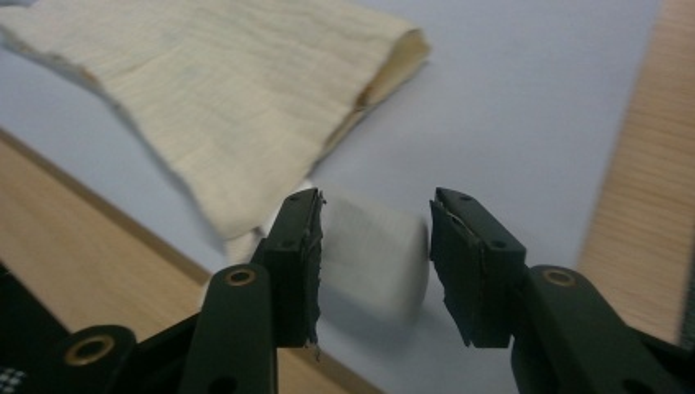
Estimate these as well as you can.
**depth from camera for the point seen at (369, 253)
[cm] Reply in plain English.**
Relative to the camera, the point seen at (369, 253) sits at a depth of 10 cm.

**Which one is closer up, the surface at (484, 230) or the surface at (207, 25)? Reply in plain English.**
Of the surface at (207, 25) and the surface at (484, 230), the one nearer the lens is the surface at (484, 230).

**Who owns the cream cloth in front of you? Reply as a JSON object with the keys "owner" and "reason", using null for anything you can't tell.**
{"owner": null, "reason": "The photo doesn't show who the cloth belongs to."}

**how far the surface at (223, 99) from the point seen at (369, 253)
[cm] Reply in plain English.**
In the real scene, the surface at (223, 99) and the point seen at (369, 253) are separated by 15 cm, point to point.

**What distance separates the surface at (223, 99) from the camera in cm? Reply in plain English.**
Relative to the camera, the surface at (223, 99) sits at a depth of 21 cm.

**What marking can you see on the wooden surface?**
Fine wood grain lines

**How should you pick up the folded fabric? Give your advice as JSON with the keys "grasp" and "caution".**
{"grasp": "Pinch a folded edge or corner between both fingers and lift slowly.", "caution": "It is soft and may unfold or drag other things with it, so check that nothing else is caught."}

